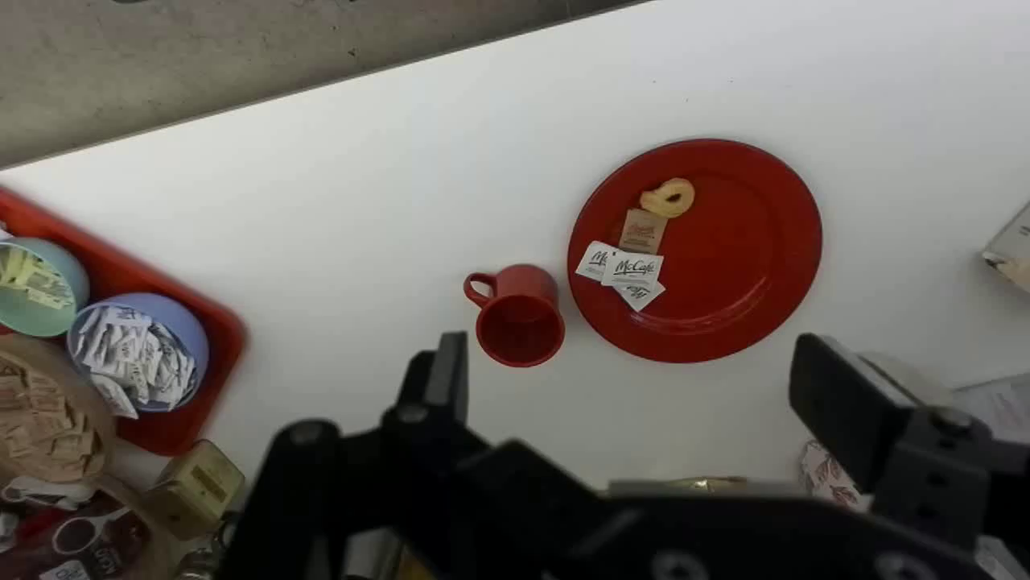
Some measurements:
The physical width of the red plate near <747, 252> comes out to 25.7 cm.
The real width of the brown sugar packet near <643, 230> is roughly 4.2 cm.
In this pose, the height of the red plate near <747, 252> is 1.6 cm.
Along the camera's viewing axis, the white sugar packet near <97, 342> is 66.4 cm out.
